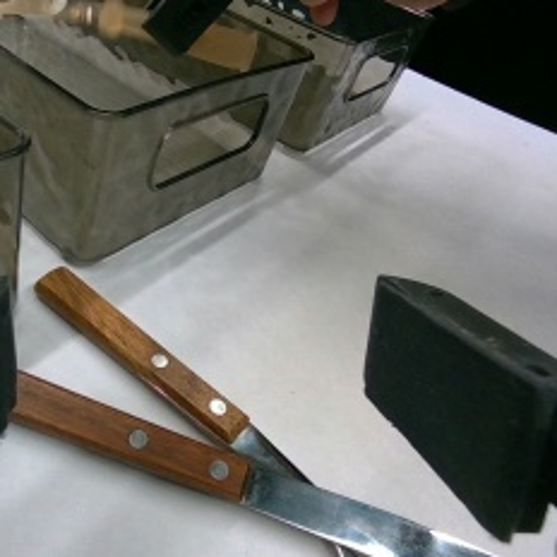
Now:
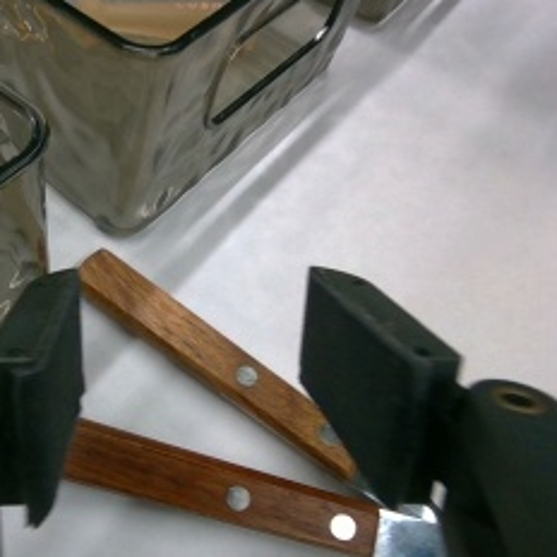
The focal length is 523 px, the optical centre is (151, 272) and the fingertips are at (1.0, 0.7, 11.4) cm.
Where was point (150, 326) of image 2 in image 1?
[91, 320]
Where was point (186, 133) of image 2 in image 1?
[132, 187]
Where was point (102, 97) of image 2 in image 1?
[71, 149]
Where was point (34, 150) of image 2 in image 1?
[17, 150]
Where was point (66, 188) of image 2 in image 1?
[43, 226]
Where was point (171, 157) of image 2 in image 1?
[121, 204]
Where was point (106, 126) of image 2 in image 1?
[73, 171]
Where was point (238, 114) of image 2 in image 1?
[177, 185]
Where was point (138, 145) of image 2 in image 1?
[94, 186]
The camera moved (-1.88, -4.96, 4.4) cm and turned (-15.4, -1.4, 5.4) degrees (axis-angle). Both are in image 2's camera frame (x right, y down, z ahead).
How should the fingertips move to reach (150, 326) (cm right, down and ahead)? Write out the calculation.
Same point in image 1: (91, 320)
Lens distortion: small
With the camera's turn undone = (91, 320) rotated by (15.4, 1.4, -5.4) degrees = (102, 184)
Shift in y = 184 − 326 = -142 px
Pixels from centre = 184 − 272 = -88 px
Depth = (focal length × move down − pixels from centre × move ahead) ÷ shift = (523 × (-4.96) − (-88) × 4.4) ÷ (-142) = (-2594.08 − (-387.2)) ÷ (-142) = -2206.88 ÷ (-142) = 15.5 cm
Right of the camera = (x − centre x) × depth ÷ focal length = (150 − 151) × 15.5 ÷ 523 = 0.0 cm
Down from the camera = (y − centre y) × depth ÷ focal length = (326 − 272) × 15.5 ÷ 523 = 1.6 cm
From the fingertips = (right, down, depth) − fingertips = (0.0, 1.6, 15.5) − (1.0, 0.7, 11.4) = (-1.0, 0.9, 4.1) cm
Between the fingers? no
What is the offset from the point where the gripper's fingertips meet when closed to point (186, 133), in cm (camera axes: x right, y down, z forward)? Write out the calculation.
Same point in image 1: (132, 187)
Lens distortion: small
With the camera's turn undone = (132, 187) rotated by (15.4, 1.4, -5.4) degrees = (128, 34)
Shift in y = 34 − 133 = -99 px
Pixels from centre = 34 − 272 = -238 px
Depth = (focal length × move down − pixels from centre × move ahead) ÷ shift = (523 × (-4.96) − (-238) × 4.4) ÷ (-99) = (-2594.08 − (-1047.2)) ÷ (-99) = -1546.88 ÷ (-99) = 15.6 cm
Right of the camera = (x − centre x) × depth ÷ focal length = (186 − 151) × 15.6 ÷ 523 = 1.0 cm
Down from the camera = (y − centre y) × depth ÷ focal length = (133 − 272) × 15.6 ÷ 523 = -4.1 cm
From the fingertips = (right, down, depth) − fingertips = (1.0, -4.1, 15.6) − (1.0, 0.7, 11.4) = (0.0, -4.8, 4.2) cm
Between the fingers? no
